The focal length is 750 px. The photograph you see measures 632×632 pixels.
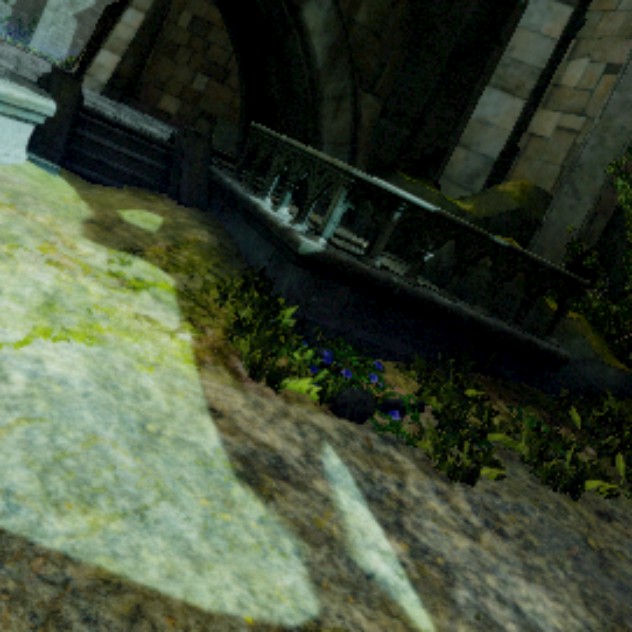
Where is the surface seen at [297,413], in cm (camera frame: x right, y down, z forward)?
(-19, 79, 654)

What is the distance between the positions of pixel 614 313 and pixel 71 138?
8.17 metres

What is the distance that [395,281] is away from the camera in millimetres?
8545

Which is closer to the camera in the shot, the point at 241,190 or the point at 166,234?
the point at 166,234

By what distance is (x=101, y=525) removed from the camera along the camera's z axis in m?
3.96

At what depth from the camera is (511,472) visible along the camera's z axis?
25.1 ft

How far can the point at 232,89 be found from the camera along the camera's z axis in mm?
18774

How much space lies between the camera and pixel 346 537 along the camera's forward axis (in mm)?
5231

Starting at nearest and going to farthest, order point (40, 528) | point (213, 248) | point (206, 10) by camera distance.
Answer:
point (40, 528) → point (213, 248) → point (206, 10)

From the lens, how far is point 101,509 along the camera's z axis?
13.4 ft

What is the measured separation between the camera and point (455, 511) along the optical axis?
6.42m

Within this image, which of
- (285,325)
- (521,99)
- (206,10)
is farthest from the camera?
(206,10)

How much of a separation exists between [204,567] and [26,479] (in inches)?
41.1

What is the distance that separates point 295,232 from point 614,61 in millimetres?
6927

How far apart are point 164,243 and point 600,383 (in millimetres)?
5892

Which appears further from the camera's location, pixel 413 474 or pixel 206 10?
pixel 206 10

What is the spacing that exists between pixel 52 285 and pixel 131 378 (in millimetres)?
1375

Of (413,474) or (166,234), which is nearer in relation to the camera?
(413,474)

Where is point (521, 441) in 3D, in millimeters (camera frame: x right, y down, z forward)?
(2083, 1235, 8213)

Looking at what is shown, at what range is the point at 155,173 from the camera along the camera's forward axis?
11307 mm

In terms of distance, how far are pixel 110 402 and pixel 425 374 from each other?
14.4ft

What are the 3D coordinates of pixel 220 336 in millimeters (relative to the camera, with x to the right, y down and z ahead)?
(-949, 159, 7200)

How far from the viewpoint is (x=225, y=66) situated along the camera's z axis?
1847 cm
